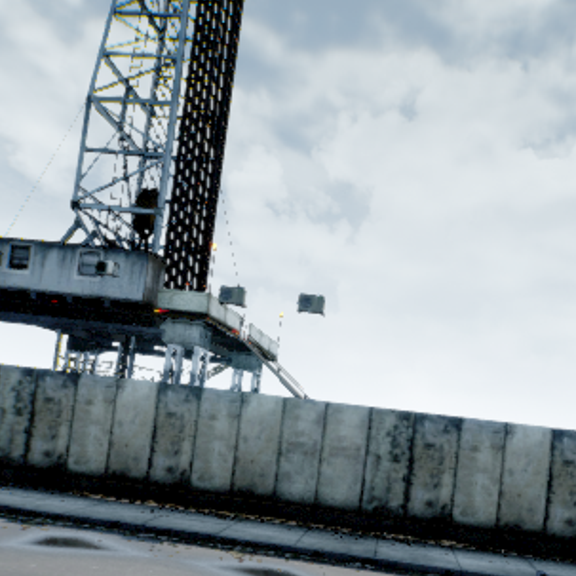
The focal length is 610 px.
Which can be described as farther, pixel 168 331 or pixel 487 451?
pixel 168 331

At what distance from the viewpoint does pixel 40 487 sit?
680 inches

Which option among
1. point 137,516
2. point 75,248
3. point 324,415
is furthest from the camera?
point 75,248

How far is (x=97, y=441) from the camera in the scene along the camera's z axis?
1745 centimetres

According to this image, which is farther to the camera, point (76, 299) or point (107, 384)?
point (76, 299)

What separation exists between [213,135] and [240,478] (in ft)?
70.8

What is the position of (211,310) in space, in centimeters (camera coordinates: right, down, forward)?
(-281, 102, 2336)

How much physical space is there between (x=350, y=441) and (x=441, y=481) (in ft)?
8.85

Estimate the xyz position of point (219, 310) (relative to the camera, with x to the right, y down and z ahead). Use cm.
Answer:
(-262, 106, 2427)

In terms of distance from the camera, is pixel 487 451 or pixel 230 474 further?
pixel 230 474

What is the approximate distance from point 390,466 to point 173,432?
20.3 ft

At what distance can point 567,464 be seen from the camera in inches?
593

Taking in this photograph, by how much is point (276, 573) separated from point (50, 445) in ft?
30.4

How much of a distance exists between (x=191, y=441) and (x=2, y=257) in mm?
11154

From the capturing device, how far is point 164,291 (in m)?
23.3

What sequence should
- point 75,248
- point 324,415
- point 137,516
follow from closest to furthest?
point 137,516
point 324,415
point 75,248

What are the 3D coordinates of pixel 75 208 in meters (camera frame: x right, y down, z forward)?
(-8.92, -3.10, 27.58)

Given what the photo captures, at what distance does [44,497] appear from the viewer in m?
16.1

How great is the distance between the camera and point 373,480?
15846 millimetres

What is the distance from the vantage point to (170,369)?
2333 cm

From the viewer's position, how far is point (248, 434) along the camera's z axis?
16.7 metres

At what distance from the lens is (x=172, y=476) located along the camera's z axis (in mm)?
16843

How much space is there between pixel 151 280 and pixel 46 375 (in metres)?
5.70
